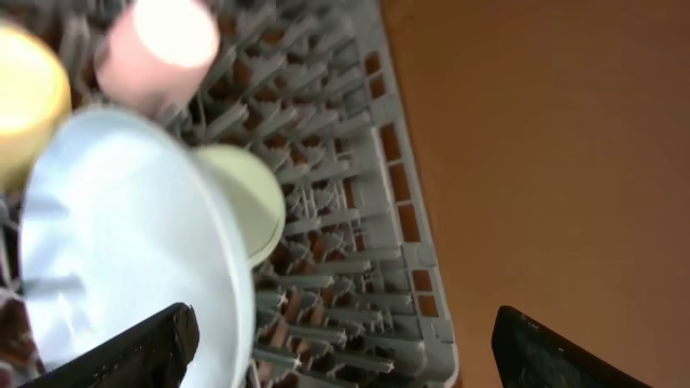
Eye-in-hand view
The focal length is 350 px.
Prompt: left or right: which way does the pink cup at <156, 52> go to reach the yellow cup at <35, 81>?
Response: left

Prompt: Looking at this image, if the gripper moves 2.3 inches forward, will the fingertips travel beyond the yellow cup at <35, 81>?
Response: no

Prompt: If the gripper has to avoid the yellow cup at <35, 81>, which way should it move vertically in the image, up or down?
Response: down

